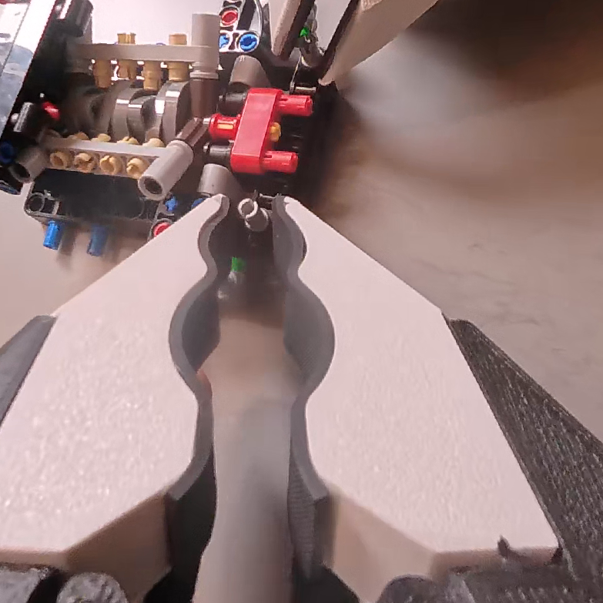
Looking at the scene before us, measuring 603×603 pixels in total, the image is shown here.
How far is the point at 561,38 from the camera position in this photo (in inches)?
6.76

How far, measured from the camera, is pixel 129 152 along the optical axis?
0.150 m

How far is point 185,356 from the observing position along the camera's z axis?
97mm

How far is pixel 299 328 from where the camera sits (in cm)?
11.0

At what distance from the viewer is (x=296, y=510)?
153 mm

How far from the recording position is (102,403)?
80mm

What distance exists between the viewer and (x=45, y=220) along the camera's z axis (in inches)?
7.11

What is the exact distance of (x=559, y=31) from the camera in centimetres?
17.2
